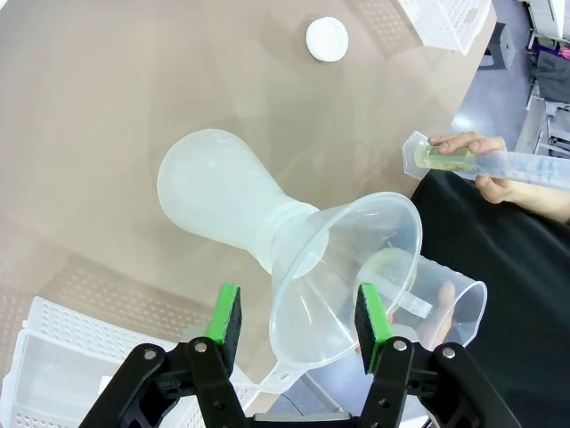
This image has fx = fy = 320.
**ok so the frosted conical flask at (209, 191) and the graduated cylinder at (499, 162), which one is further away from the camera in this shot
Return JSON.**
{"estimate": "graduated cylinder"}

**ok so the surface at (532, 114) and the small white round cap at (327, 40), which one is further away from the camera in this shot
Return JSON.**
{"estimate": "surface at (532, 114)"}

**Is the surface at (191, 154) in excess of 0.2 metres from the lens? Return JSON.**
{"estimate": true}

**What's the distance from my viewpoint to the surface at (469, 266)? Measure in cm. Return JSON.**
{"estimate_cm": 43.9}

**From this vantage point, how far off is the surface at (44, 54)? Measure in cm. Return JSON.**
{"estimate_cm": 19.2}

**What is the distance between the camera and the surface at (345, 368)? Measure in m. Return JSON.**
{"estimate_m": 2.315}

